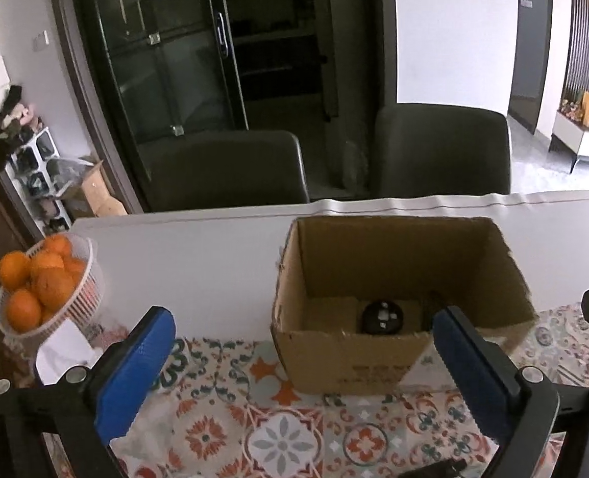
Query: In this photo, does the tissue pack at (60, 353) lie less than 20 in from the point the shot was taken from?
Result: Yep.
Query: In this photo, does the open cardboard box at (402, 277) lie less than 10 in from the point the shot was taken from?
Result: Nope.
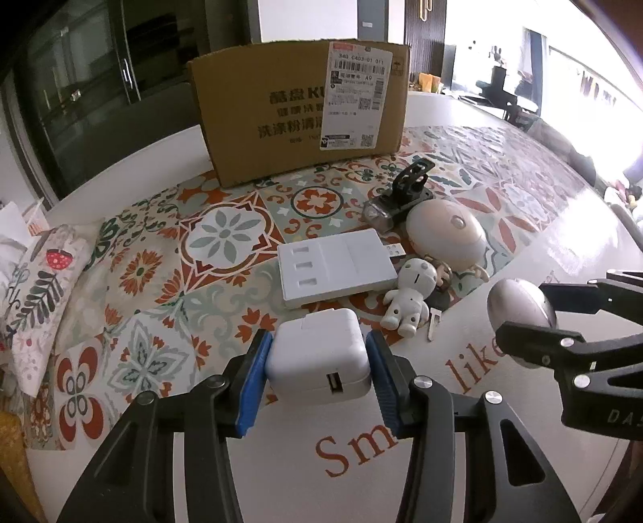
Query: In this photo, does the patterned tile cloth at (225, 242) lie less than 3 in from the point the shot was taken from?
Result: Nope.
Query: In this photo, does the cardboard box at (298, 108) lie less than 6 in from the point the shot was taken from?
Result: Nope.
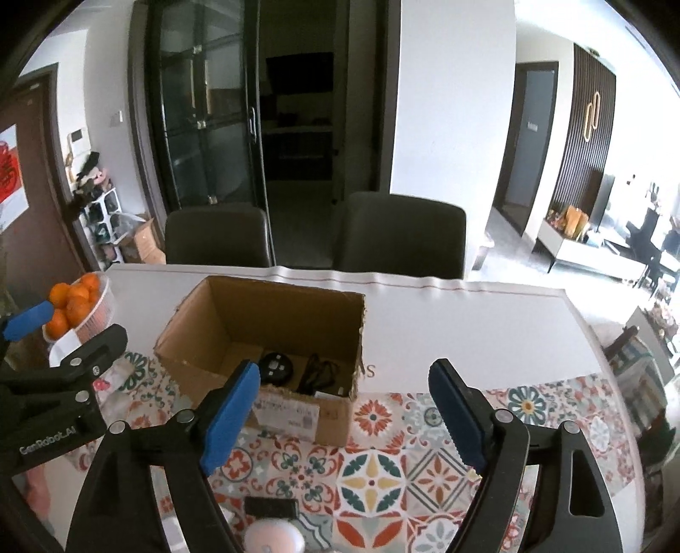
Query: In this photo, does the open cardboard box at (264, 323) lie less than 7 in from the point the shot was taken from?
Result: Nope.
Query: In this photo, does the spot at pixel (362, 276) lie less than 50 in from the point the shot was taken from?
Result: Yep.
